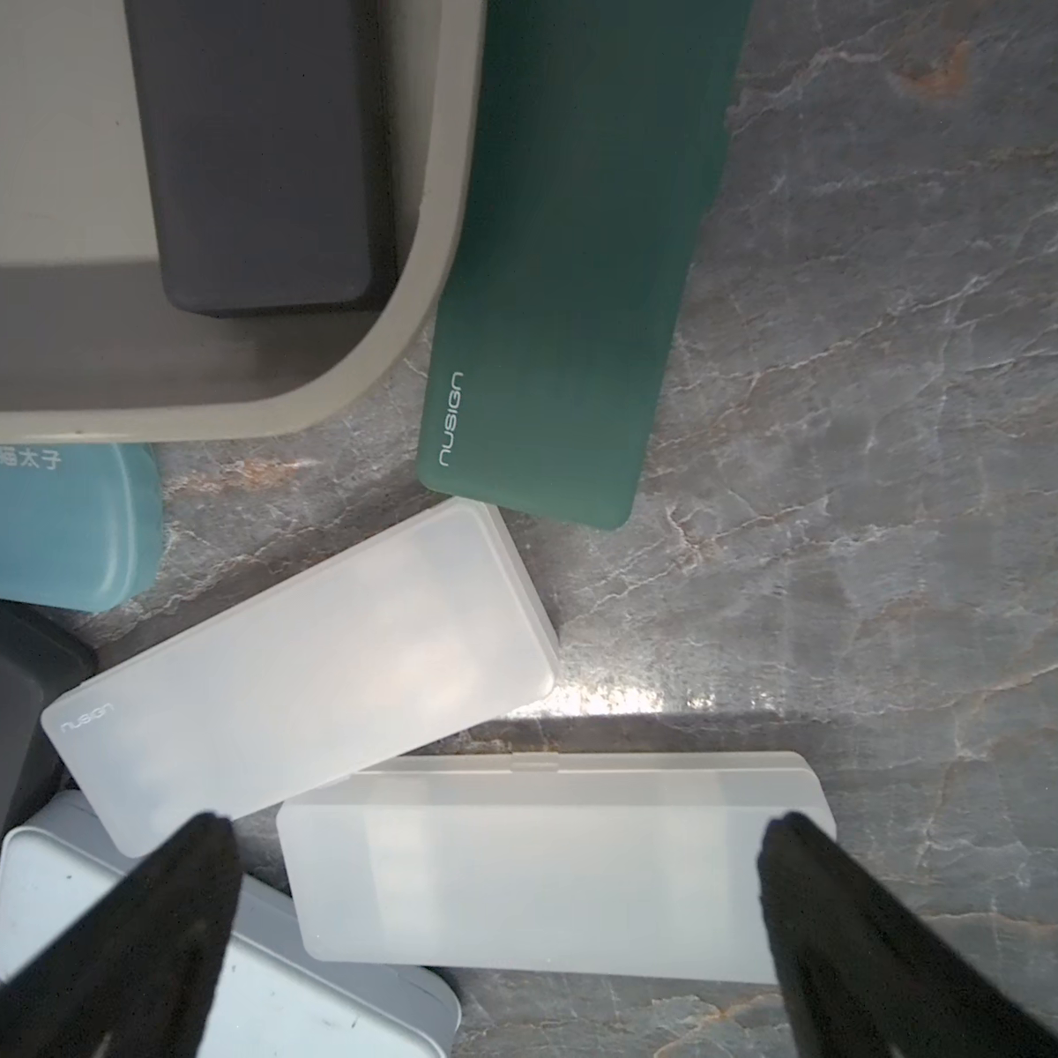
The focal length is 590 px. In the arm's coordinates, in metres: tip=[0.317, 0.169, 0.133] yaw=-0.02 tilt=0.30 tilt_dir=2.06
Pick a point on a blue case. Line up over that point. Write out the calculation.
Blue case: at (32, 523)
Going straight down, the gripper lands at: (540, 618)
Error right in the image ≈ -0.187 m
Error up in the image ≈ 0.021 m
Image right, in the arm's axes = (cos(yaw), sin(yaw)) = (cos(-0.02), sin(-0.02)) = (1.000, -0.020)
Image up, in the arm's axes = (-sin(yaw), cos(yaw)) = (0.020, 1.000)
Move = error right × image right + error up × image up = -0.187 × (1.000, -0.020) + 0.021 × (0.020, 1.000) = (-0.187, 0.025) m
Target = tip + move = (0.317, 0.169) + (-0.187, 0.025) = (0.130, 0.194) m
Length of the move = √((-0.187)² + 0.025²) = 0.189 m
Lined up to begin with (within 0.02 m)? 0.189 ≥ 0.02, so no
